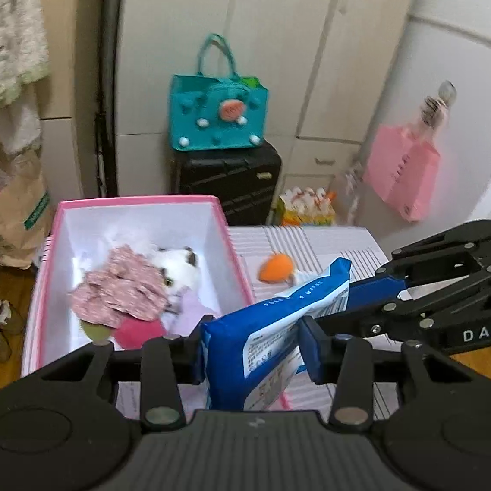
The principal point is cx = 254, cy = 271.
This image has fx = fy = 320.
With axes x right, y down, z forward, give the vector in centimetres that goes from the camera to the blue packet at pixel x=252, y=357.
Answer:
[-0.1, 4.5, 12.8]
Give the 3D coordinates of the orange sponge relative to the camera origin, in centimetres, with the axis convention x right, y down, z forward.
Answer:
[3.3, 2.6, 46.2]
